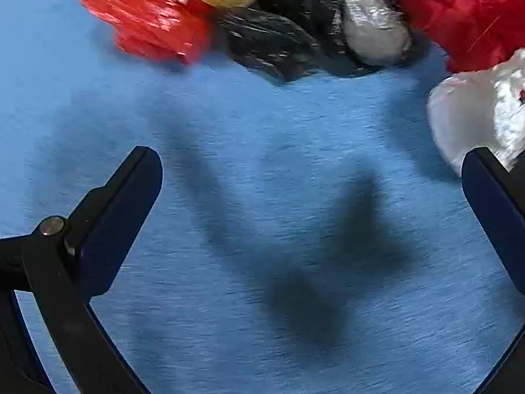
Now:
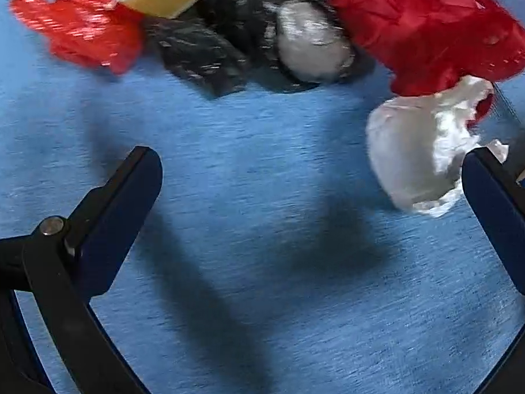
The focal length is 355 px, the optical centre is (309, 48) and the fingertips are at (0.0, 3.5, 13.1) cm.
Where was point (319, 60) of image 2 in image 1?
[384, 44]
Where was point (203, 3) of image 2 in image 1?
out of view
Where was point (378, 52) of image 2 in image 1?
[436, 34]
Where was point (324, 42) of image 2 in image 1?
[388, 26]
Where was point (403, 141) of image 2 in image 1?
[463, 112]
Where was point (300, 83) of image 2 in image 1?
[365, 67]
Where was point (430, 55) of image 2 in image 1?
[483, 34]
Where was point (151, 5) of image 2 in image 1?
out of view
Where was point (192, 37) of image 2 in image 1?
[268, 25]
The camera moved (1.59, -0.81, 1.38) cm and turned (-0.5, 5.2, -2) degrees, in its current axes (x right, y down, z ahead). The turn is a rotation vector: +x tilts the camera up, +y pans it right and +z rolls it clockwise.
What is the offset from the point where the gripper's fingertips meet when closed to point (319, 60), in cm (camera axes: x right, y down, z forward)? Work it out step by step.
Match in image 1: (384, 44)
Lens distortion: small
Corrected for the turn = (384, 44) rotated by (0.5, -5.2, 2) degrees = (351, 43)
Parallax in x = 351 − 319 = 32 px
Pixels from centre = 351 − 309 = 42 px
Depth = (focal length × move right − pixels from centre × move ahead) / parallax = (355 × 1.59 − 42 × 1.38) / 32 = (564.45 − 57.96) / 32 = 506.49 / 32 = 15.8 cm
Right of the camera = (x − centre x) × depth / focal length = (319 − 309) × 15.8 / 355 = 0.4 cm
Down from the camera = (y − centre y) × depth / focal length = (60 − 48) × 15.8 / 355 = 0.5 cm
Offset = (right, down, depth) − fingertips = (0.4, 0.5, 15.8) − (0.0, 3.5, 13.1) = (0.4, -3.0, 2.7) cm
Between the fingers? no
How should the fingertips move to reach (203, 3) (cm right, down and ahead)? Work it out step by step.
Match in image 1: out of view, so can't triangulate
Estimated depth ≈ 18.1 cm
Right of the camera ≈ -5.6 cm
Down from the camera ≈ -2.4 cm
Offset = (right, down, depth) − fingertips = (-5.6, -2.4, 18.1) − (0.0, 3.5, 13.1) = (-5.6, -5.9, 5.0) cm
Between the fingers? no
